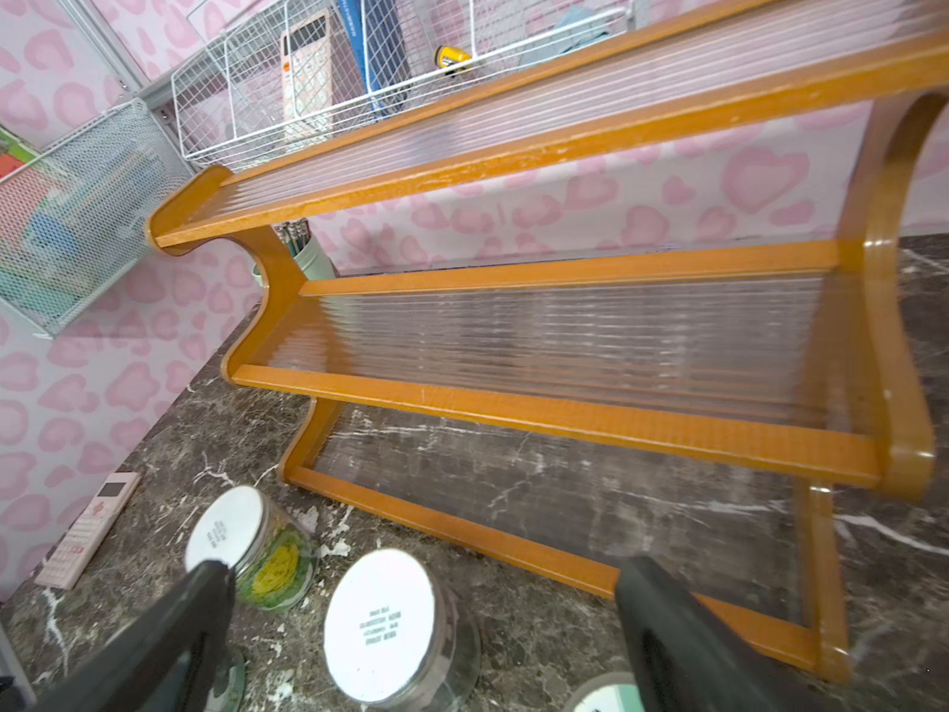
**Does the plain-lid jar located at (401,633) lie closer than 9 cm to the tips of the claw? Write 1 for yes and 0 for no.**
0

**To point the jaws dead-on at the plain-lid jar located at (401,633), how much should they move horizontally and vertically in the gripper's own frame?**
1.3 cm left; 18.1 cm down

